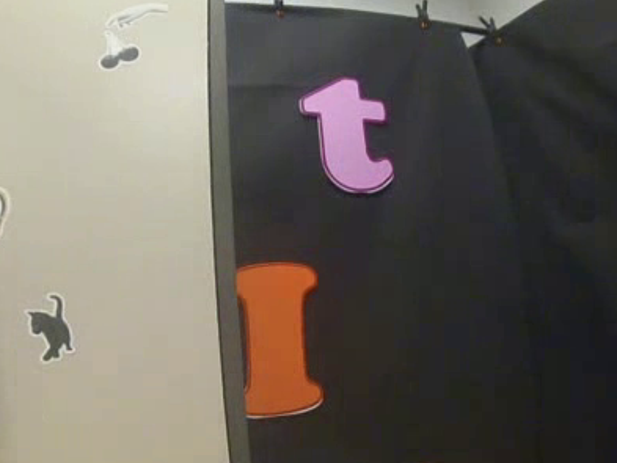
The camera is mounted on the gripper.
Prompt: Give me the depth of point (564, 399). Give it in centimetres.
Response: Looks like 93.9 cm.

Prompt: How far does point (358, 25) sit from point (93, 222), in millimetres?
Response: Best guess: 1065 mm.

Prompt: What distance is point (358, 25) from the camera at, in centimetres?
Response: The depth is 119.7 cm.

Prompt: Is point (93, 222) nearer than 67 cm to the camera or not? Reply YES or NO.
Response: YES.

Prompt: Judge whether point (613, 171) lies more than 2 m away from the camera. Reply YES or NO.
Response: NO.

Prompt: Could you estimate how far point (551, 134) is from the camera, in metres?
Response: It's 1.087 m away.

